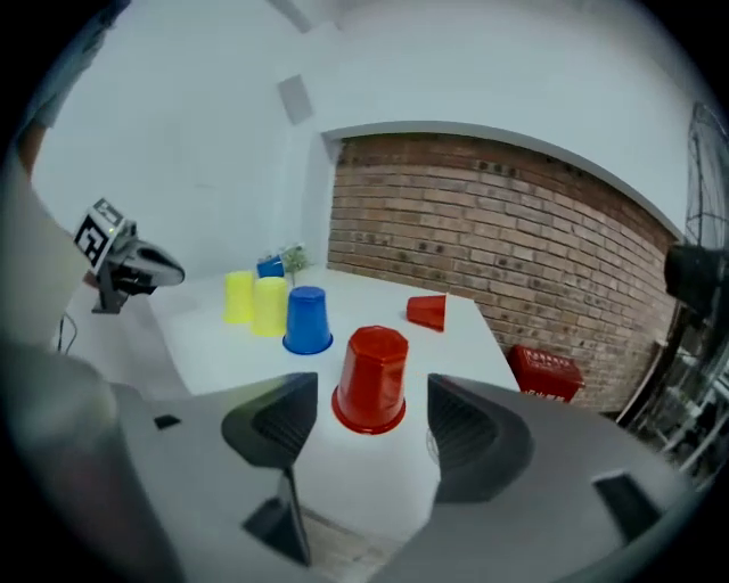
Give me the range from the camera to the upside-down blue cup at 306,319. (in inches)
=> Somewhere near 8.0 inches.
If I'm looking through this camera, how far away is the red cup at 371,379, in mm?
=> Around 109 millimetres.
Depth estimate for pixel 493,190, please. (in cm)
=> Around 59.0 centimetres.
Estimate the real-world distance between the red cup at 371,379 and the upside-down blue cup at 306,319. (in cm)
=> Estimated: 12.6 centimetres.
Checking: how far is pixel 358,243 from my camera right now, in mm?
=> It's roughly 867 millimetres from the lens.
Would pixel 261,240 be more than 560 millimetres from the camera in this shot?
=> Yes
